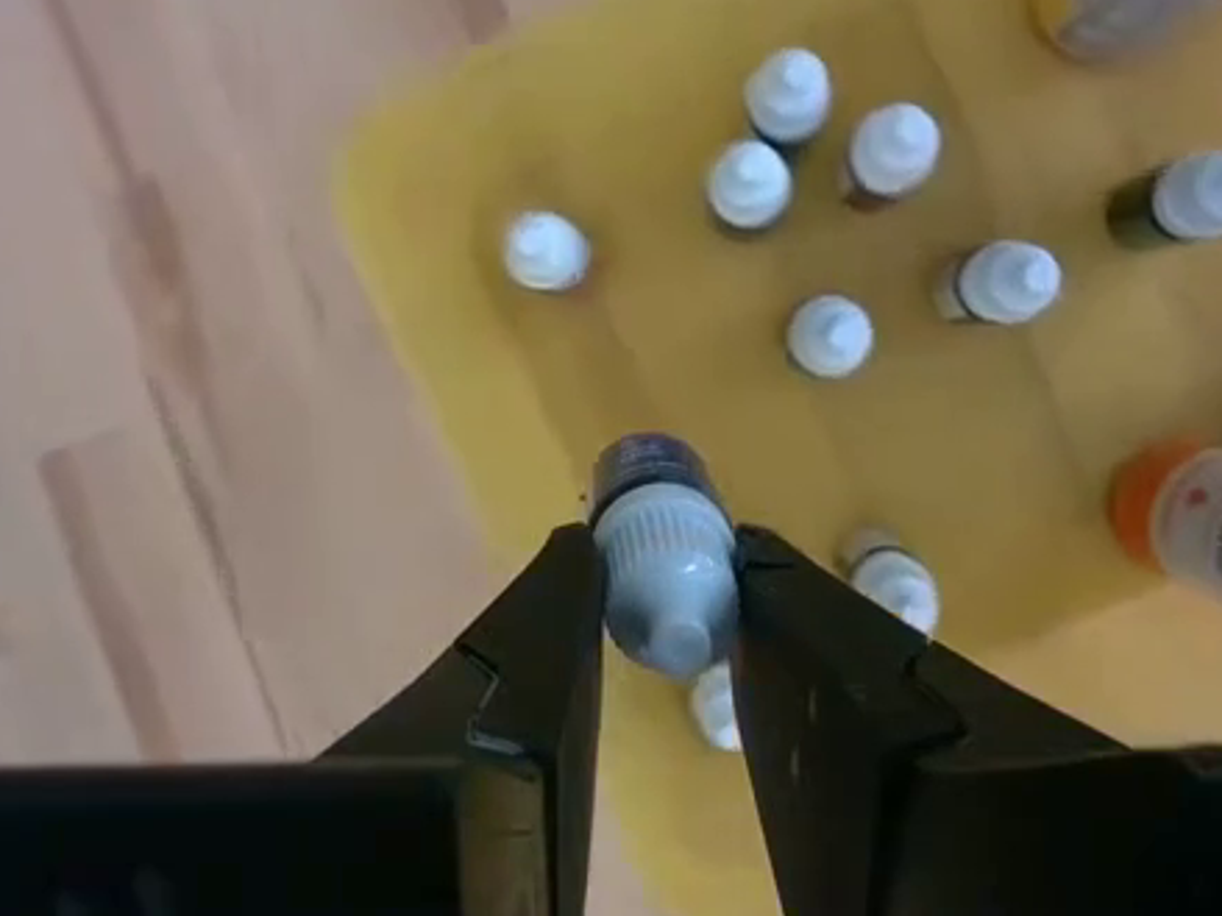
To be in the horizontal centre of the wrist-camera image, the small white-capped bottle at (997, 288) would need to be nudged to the left.
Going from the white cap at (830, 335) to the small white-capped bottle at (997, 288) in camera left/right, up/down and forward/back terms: 3 centimetres right, 1 centimetre up and 0 centimetres back.
